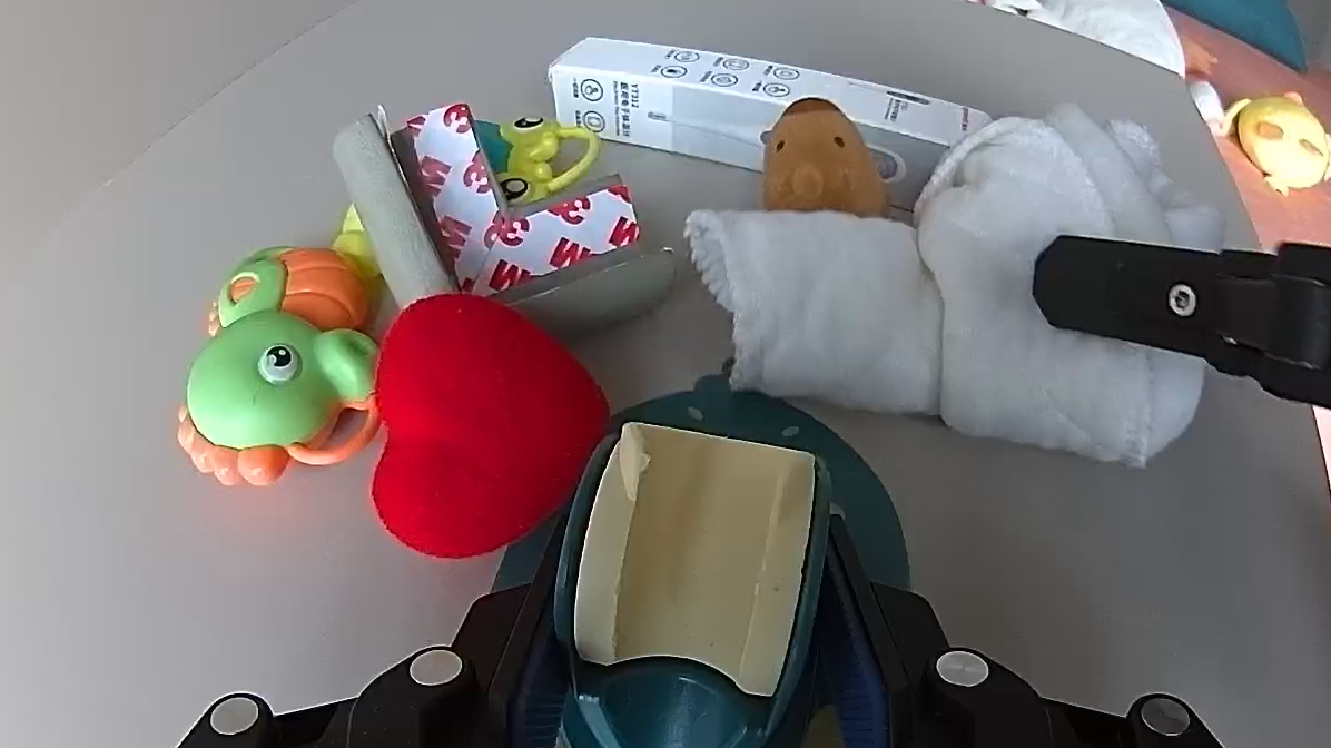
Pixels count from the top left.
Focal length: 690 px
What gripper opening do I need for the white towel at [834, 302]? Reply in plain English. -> The width across the white towel at [834, 302] works out to 43mm.
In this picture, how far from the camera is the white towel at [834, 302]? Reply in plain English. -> Looking through the camera, the white towel at [834, 302] is about 132mm away.
